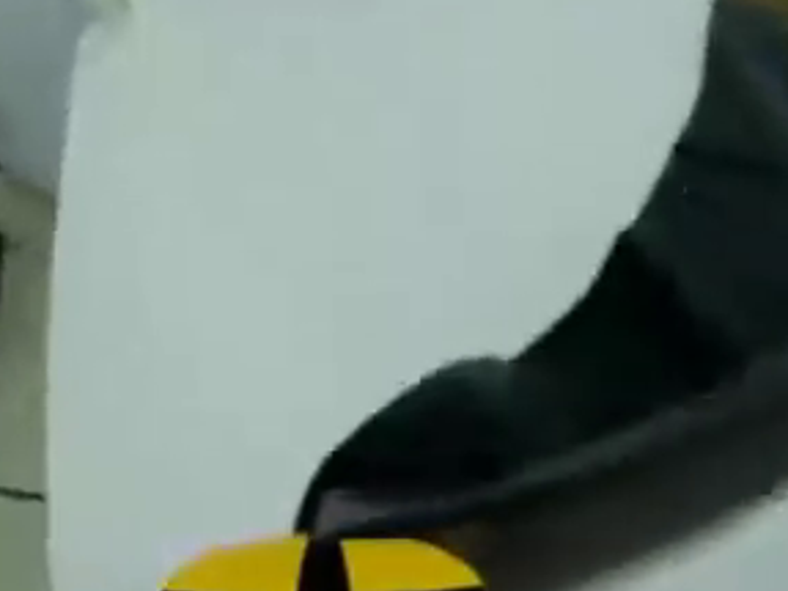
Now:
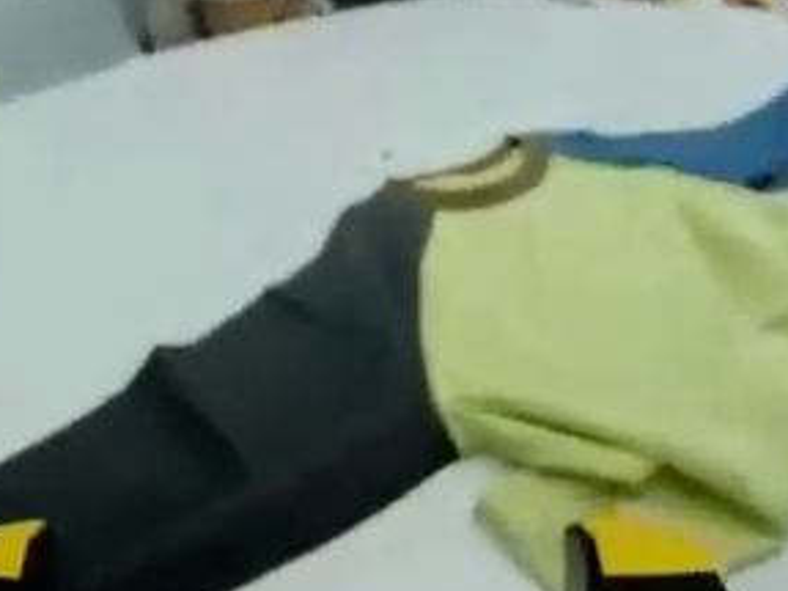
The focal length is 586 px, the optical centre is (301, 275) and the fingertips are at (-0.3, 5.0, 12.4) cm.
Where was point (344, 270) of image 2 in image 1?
[745, 97]
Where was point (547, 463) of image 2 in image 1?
out of view
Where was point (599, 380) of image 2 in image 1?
out of view
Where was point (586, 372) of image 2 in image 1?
out of view
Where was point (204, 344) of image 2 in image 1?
[648, 218]
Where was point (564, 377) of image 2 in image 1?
out of view
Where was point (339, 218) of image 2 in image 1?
[706, 28]
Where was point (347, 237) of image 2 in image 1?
[729, 53]
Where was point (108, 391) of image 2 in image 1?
[575, 290]
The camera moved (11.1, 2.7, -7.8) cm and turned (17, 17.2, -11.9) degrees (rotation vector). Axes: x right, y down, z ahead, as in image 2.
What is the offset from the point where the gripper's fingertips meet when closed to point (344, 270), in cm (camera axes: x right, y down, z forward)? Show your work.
Match in image 1: (745, 97)
Lens distortion: too large to triangulate
Depth by eye ≈ 32.7 cm
Right of the camera = (x - centre x) × depth / focal length = (344 - 301) × 32.7 / 586 = 2.4 cm
Down from the camera = (y - centre y) × depth / focal length = (270 - 275) × 32.7 / 586 = -0.3 cm
Offset = (right, down, depth) - fingertips = (2.4, -0.3, 32.7) - (-0.3, 5.0, 12.4) = (2.7, -5.3, 20.3) cm
Between the fingers? no
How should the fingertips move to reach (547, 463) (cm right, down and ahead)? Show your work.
Match in image 1: out of view, so can't triangulate
Depth by eye ≈ 20.1 cm
Right of the camera ≈ 9.4 cm
Down from the camera ≈ 7.1 cm
Offset = (right, down, depth) - fingertips = (9.4, 7.1, 20.1) - (-0.3, 5.0, 12.4) = (9.7, 2.1, 7.7) cm
Between the fingers? no
